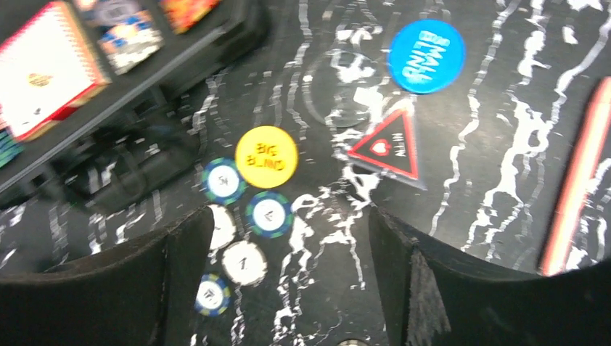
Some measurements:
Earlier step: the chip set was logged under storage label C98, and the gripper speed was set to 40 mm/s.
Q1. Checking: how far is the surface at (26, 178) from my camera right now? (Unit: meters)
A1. about 0.258 m

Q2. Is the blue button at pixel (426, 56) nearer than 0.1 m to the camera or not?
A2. no

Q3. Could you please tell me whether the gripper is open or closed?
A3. The gripper is open, with a clear gap between its two dark fingers.

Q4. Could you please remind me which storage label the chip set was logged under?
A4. The chip set was logged under storage label C98.

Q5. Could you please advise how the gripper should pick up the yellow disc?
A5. Grip it gently by opposite sides of its rim, keeping the fingers clear of the nearby chips.

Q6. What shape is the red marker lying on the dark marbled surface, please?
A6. The red marker is triangular.

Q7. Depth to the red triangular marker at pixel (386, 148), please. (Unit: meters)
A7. about 0.237 m

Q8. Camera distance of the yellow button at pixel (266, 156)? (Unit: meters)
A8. about 0.257 m

